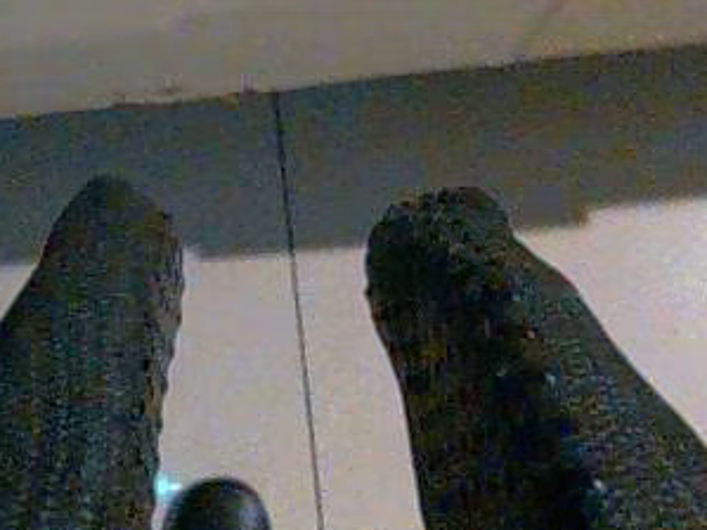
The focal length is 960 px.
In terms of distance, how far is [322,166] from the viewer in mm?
686

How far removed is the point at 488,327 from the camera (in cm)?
7.8

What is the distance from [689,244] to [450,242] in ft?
2.15

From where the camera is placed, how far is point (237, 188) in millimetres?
682

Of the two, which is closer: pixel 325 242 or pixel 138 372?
pixel 138 372

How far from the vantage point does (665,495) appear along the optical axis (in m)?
0.07

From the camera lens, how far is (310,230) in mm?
682

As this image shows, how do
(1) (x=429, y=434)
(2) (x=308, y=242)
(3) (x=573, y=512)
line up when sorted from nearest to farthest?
(3) (x=573, y=512) < (1) (x=429, y=434) < (2) (x=308, y=242)

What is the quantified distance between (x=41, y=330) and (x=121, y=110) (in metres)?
0.64

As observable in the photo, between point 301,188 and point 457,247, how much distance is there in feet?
1.97

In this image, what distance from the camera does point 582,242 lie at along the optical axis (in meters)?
0.70

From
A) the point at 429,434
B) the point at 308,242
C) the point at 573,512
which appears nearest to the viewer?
the point at 573,512

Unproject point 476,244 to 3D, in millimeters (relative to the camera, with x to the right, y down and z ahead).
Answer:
(11, -2, 88)

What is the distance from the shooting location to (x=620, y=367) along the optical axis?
0.249ft

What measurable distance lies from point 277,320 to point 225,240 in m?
0.07

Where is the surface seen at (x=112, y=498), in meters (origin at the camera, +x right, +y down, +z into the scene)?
(-0.016, 0.016, 0.064)

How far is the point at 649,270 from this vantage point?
70.0cm

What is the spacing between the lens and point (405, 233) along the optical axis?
98mm

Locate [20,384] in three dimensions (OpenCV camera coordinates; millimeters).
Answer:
(-24, 9, 66)

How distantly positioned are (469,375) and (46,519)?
3.6cm

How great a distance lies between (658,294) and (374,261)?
0.63m

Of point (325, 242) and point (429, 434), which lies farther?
point (325, 242)
